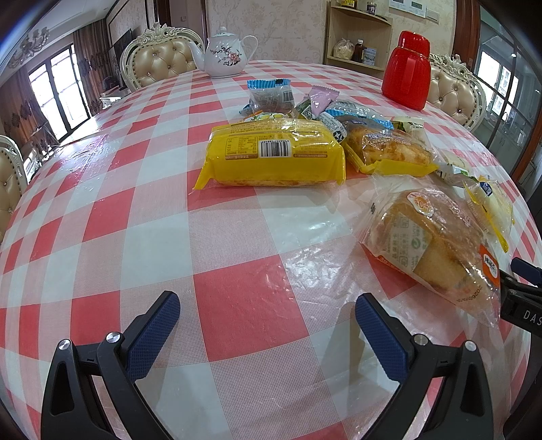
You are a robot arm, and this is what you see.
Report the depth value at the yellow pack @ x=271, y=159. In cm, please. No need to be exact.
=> About 15 cm.
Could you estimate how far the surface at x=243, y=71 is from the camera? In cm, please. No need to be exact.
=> The surface at x=243, y=71 sits about 52 cm away.
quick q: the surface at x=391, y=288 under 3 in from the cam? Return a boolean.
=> false
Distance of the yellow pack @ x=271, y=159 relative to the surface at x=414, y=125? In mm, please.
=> roughly 230 mm
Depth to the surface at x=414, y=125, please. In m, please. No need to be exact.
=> 0.21 m, roughly.
